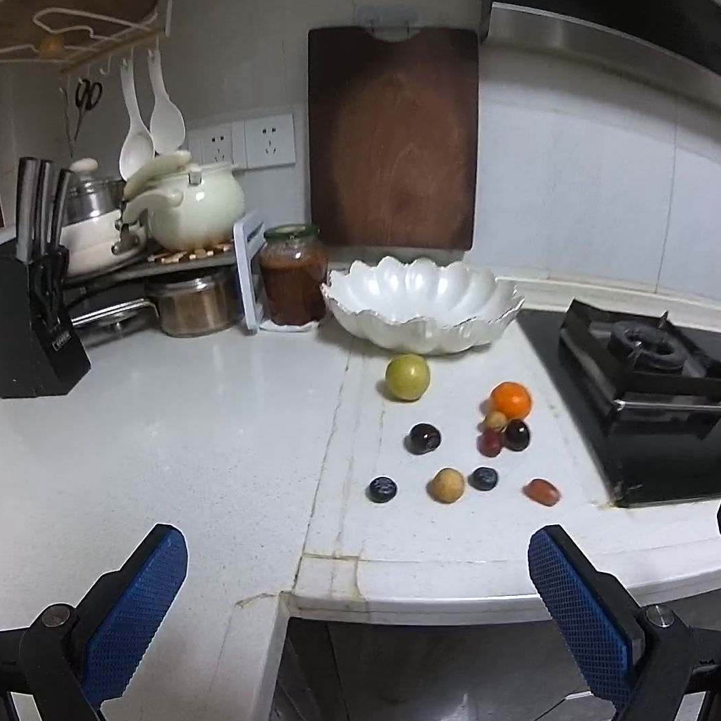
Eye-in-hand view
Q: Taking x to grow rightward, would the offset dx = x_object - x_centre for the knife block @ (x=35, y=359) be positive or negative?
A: negative
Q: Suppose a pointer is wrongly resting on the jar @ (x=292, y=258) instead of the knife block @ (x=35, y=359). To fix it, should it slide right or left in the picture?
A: left
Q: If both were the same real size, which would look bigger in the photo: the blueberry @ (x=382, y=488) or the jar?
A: the blueberry
